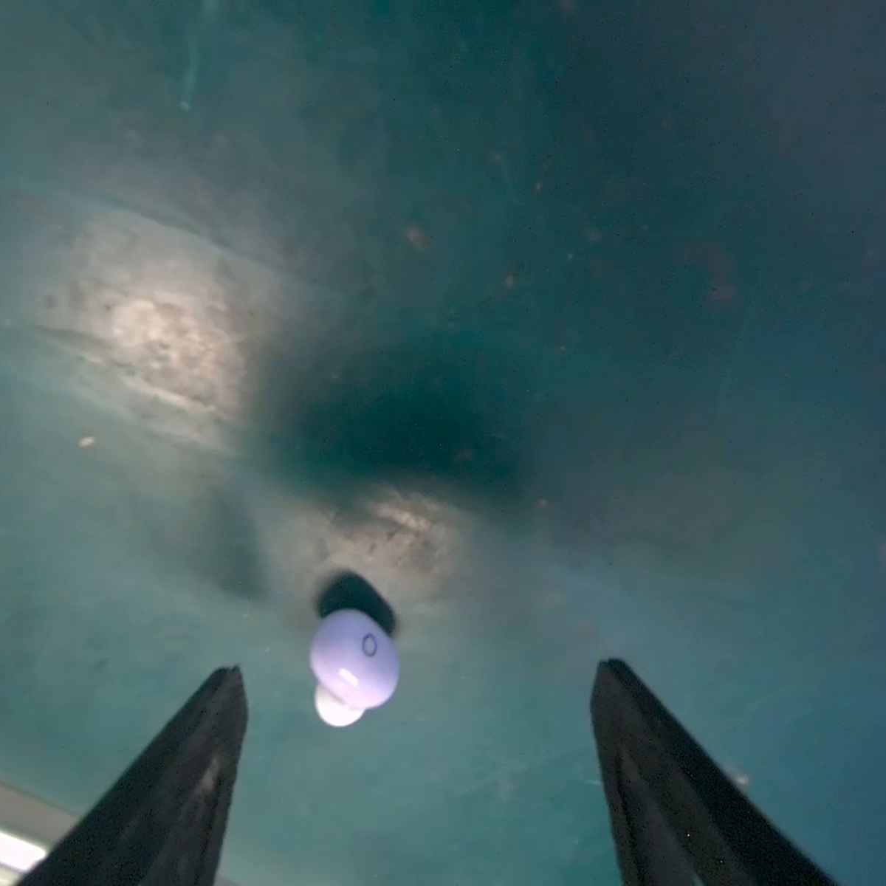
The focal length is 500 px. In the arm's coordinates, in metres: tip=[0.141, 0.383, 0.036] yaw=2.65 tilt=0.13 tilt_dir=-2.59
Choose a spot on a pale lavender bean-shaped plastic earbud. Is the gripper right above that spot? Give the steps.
Pale lavender bean-shaped plastic earbud: at (354, 650)
Going straight down, the gripper lands at: (393, 605)
Gap right in the picture ≈ -0.009 m
Gap up in the picture ≈ 0.000 m
Picture right, in the arm's axes = (cos(yaw), sin(yaw)) = (cos(2.65), sin(2.65)) = (-0.882, 0.472)
Picture up, in the arm's axes = (-sin(yaw), cos(yaw)) = (-0.472, -0.882)
Move = gap right × picture right + gap up × picture up = -0.009 × (-0.882, 0.472) + 0.000 × (-0.472, -0.882) = (0.008, -0.004) m
Goal = tip + move = (0.141, 0.383) + (0.008, -0.004) = (0.149, 0.379) m
Distance to move = √(0.008² + (-0.004)²) = 0.009 m
Lined up (within 0.02 m)? 0.009 < 0.02, so yes
